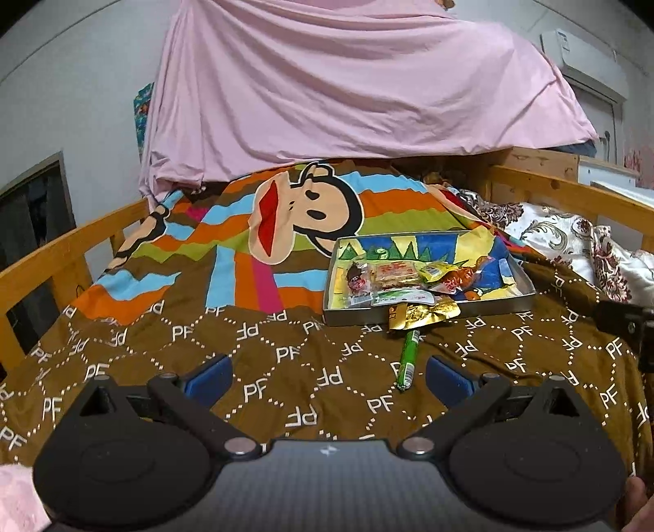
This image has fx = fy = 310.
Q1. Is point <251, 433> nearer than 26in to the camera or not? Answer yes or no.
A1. Yes.

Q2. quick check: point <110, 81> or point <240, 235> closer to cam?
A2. point <240, 235>

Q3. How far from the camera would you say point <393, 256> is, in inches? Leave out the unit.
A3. 25.0

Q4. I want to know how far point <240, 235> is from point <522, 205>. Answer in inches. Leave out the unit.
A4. 27.1

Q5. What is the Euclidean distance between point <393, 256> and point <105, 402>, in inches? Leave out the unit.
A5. 23.9

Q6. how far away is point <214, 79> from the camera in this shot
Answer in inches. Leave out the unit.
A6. 33.5

